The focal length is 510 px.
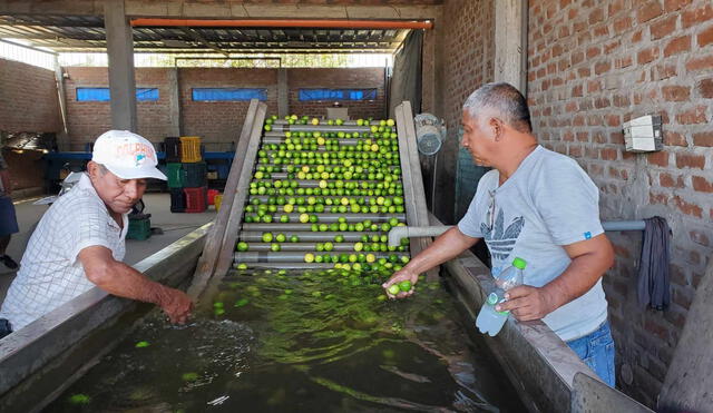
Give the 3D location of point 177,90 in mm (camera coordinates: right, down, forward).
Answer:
(-6422, -4161, 18219)

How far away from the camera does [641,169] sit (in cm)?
291

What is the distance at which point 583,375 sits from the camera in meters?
1.60

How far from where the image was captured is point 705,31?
2.33 metres

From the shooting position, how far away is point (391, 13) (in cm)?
1073

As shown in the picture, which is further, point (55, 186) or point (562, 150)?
point (55, 186)

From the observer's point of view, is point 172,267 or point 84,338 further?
point 172,267

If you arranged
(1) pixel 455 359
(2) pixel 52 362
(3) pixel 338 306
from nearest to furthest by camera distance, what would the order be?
(2) pixel 52 362, (1) pixel 455 359, (3) pixel 338 306

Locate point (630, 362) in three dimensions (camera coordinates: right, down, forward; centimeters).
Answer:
(166, 95, 308)

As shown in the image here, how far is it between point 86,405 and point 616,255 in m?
3.07

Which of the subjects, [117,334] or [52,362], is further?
[117,334]

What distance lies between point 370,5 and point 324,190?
21.4 feet

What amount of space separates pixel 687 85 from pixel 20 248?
28.9 feet

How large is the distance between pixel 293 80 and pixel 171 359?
16.8 m

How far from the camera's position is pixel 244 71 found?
1831 centimetres

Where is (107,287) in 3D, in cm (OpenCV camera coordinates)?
(-119, 39, 243)

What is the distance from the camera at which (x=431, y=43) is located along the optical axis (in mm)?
11039

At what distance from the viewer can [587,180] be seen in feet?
6.48

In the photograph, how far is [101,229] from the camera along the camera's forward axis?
244 centimetres

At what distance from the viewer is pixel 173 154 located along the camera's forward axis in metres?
11.8

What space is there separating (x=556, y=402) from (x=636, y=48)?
2162mm

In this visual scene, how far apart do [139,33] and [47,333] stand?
1471 centimetres

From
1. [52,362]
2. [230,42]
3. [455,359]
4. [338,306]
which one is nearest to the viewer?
[52,362]
